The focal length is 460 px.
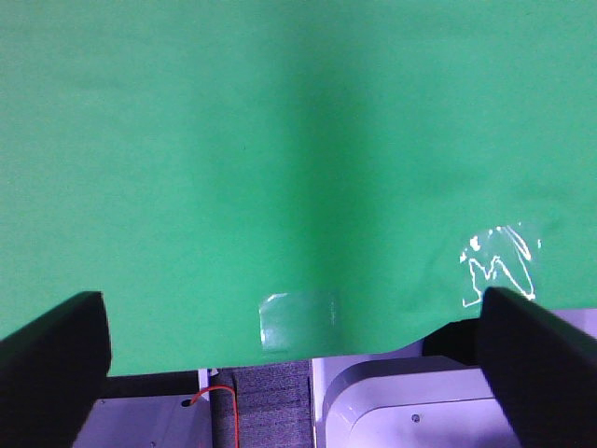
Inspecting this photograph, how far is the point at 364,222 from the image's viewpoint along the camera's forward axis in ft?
1.128

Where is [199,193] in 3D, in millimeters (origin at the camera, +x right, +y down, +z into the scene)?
(-71, -7, 334)

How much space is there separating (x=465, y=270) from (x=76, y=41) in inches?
12.63

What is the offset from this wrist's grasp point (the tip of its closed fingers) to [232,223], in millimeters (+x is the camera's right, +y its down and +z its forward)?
(-47, -17, 219)

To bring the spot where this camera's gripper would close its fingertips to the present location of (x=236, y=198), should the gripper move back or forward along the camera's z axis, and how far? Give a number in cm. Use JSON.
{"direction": "forward", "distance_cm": 21.5}

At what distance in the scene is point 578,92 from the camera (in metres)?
0.333

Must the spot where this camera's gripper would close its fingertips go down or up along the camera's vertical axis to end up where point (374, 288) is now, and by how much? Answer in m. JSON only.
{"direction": "down", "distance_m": 0.034}

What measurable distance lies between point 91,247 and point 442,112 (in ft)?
0.892

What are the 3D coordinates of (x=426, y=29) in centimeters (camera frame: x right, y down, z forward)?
(9.0, -12.0, 32.0)

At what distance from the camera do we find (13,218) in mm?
331

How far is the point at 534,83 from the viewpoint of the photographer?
330mm

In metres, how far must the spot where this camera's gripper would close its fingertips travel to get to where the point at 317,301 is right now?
0.237

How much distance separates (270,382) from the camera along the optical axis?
120.6 cm

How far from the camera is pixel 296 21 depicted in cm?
31.5

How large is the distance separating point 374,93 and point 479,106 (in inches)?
3.02

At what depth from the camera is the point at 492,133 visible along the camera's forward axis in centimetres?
33.5

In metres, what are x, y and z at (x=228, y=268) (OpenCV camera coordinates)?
(-0.052, 0.049, 0.346)

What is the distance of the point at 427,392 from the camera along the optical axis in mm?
348

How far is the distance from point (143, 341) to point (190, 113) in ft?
0.576

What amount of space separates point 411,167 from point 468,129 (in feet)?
0.159

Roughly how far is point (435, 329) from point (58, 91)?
320 millimetres

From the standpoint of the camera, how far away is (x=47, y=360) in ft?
0.302
